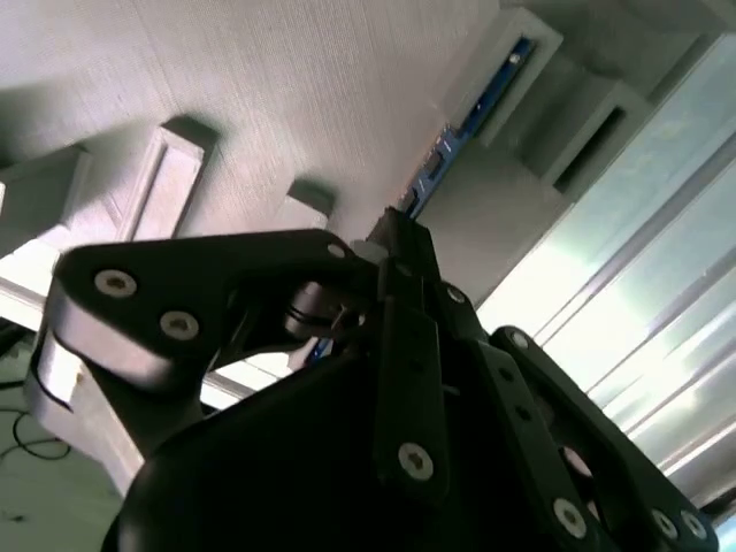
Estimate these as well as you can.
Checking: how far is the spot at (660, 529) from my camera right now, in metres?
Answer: 0.08 metres.
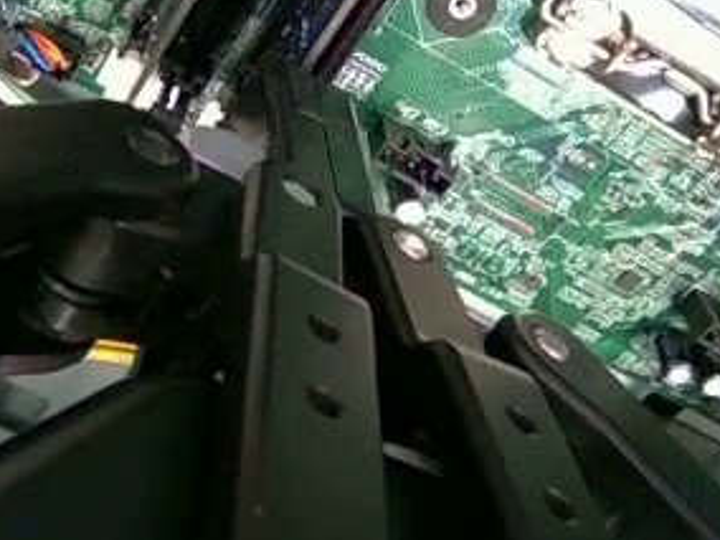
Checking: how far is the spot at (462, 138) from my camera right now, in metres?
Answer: 0.19 metres.
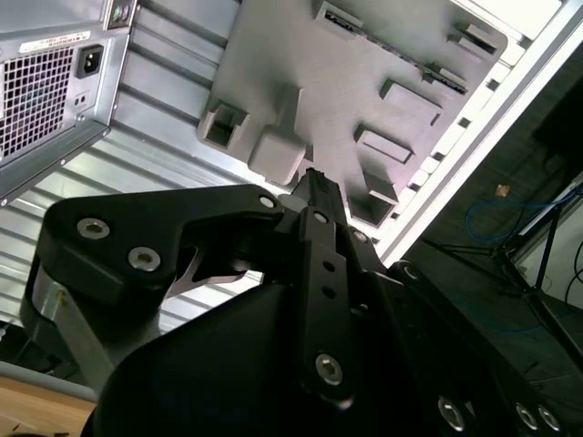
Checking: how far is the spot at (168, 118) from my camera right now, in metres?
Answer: 0.36 metres.
